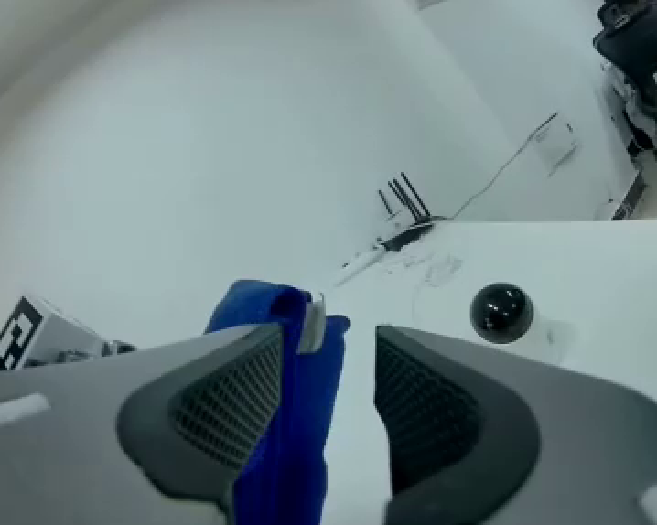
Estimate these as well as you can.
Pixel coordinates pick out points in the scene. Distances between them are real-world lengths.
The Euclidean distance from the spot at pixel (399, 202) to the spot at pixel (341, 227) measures 11.4 inches.
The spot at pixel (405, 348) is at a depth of 3.8 inches.
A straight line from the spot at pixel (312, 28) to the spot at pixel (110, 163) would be 46.7 inches long.
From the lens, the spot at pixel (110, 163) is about 41.4 inches away.
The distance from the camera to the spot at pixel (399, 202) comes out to 47.0 inches.
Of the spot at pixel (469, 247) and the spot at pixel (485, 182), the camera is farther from the spot at pixel (485, 182).
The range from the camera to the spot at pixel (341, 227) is 46.9 inches.
